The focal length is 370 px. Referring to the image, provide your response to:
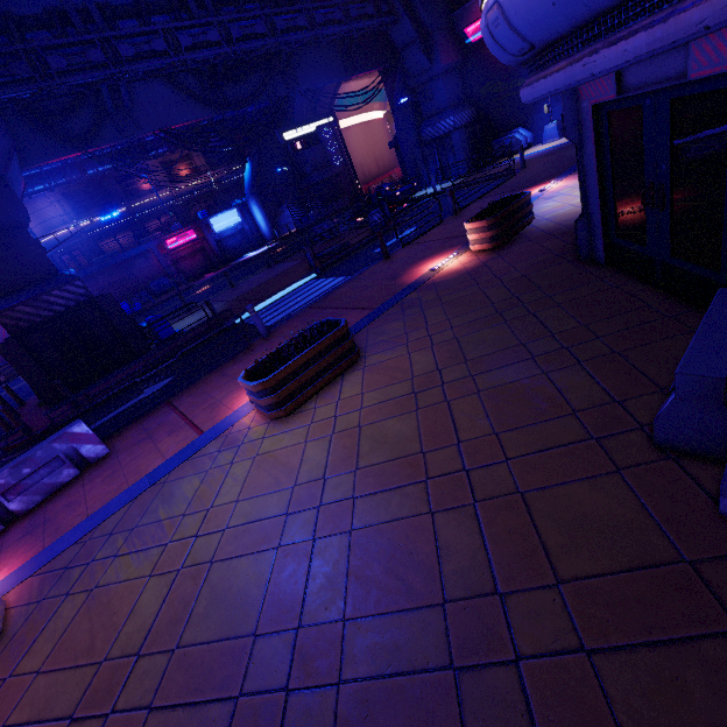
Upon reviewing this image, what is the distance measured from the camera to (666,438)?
334cm

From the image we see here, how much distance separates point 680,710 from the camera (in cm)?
207

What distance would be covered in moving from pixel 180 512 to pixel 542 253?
8.78 meters

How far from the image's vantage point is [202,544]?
4.64 meters

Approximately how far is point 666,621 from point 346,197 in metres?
45.3

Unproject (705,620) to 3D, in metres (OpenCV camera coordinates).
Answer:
(2.16, 1.62, 2.34)

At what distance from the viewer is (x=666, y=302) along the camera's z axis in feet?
17.2

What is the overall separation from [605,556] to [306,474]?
3402mm

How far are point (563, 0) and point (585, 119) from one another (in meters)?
3.28

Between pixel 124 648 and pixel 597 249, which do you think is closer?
pixel 124 648

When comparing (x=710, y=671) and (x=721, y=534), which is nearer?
(x=710, y=671)

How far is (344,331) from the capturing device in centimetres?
700

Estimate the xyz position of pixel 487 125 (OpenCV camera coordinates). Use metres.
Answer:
(8.67, -16.65, 26.19)

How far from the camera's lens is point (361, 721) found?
101 inches

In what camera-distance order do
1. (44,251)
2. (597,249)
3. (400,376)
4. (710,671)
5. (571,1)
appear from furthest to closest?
1. (44,251)
2. (597,249)
3. (400,376)
4. (571,1)
5. (710,671)

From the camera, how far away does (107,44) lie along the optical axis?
14204 mm

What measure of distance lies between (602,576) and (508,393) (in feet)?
8.01

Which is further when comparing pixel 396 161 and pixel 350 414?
pixel 396 161

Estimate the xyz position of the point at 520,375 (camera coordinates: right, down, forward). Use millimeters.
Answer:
(2143, 170, 5101)

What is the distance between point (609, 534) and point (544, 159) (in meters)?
21.4

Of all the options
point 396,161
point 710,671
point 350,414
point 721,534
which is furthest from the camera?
point 396,161

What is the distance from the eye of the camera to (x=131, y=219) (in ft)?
129

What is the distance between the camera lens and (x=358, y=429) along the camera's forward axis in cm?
546
